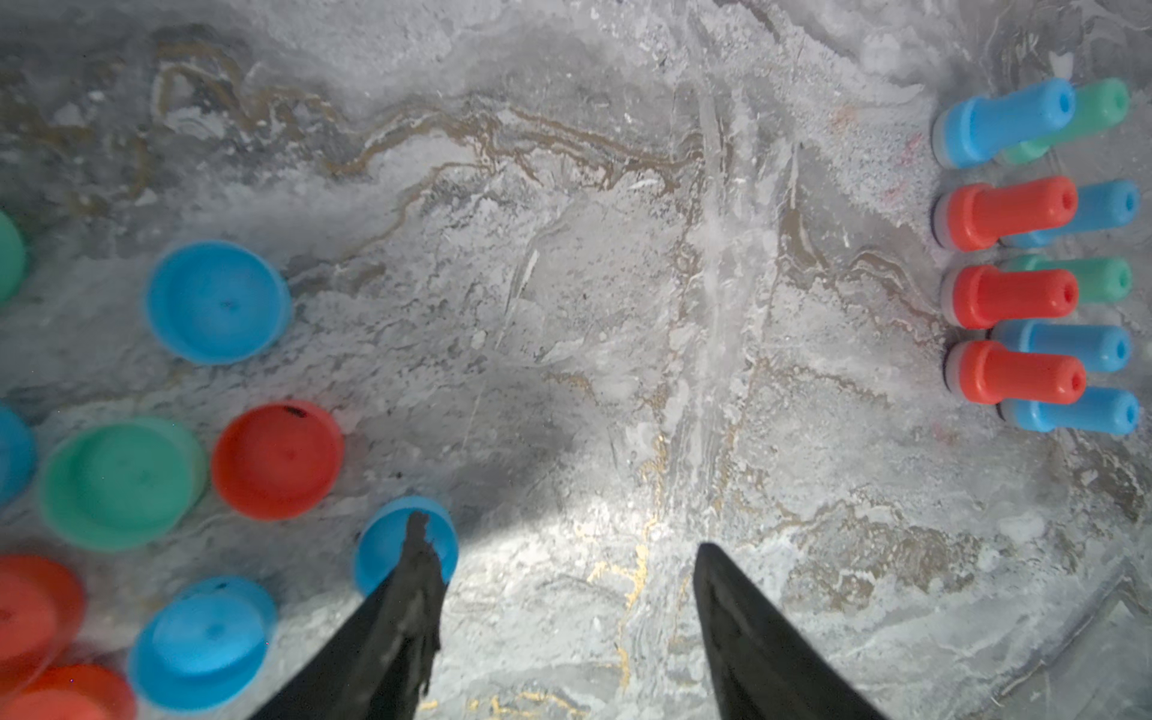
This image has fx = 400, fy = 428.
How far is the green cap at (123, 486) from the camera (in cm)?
8.3
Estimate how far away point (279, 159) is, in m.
0.10
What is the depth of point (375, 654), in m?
0.07
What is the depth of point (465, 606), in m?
0.12
